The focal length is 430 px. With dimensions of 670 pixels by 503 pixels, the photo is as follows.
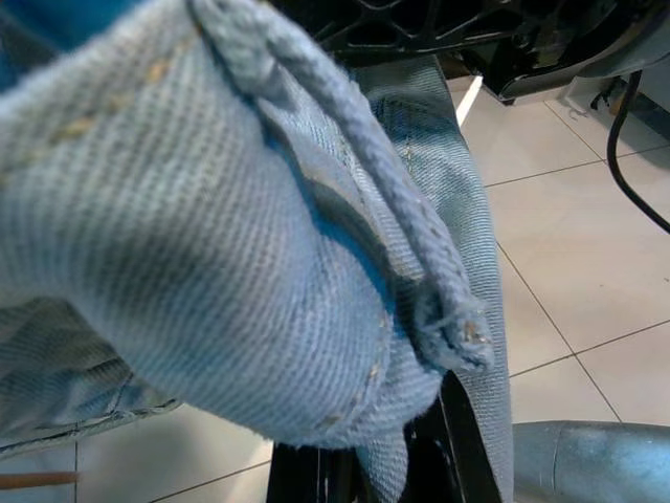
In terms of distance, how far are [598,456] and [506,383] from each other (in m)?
0.333

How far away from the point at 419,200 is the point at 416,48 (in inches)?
1.79

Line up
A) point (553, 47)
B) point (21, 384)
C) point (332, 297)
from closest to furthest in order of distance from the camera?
point (332, 297), point (21, 384), point (553, 47)

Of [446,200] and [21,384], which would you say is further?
[446,200]

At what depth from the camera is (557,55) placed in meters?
0.102

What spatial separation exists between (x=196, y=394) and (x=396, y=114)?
0.094 meters

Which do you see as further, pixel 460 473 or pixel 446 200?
pixel 446 200

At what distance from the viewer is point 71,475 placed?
2.550ft

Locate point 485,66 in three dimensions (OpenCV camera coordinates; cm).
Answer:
(3.9, -4.9, 11.2)

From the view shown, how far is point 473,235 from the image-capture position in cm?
11.1

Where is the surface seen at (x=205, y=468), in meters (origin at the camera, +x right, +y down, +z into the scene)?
(-0.249, 0.411, 0.792)

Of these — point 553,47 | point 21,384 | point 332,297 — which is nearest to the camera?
point 332,297

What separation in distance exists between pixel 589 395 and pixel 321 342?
1043 millimetres

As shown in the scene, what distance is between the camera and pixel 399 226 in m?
0.058

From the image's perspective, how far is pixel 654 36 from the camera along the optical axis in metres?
0.101

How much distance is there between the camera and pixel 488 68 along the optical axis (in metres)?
0.111

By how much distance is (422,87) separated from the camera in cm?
12.1

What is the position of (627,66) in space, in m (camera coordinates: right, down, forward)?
(0.078, -0.049, 0.111)

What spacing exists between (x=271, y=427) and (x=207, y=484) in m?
0.869

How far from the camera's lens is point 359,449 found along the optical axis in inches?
2.54

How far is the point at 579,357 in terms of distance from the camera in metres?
0.938

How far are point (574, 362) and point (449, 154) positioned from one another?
98.8 cm

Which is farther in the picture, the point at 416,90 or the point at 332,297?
the point at 416,90
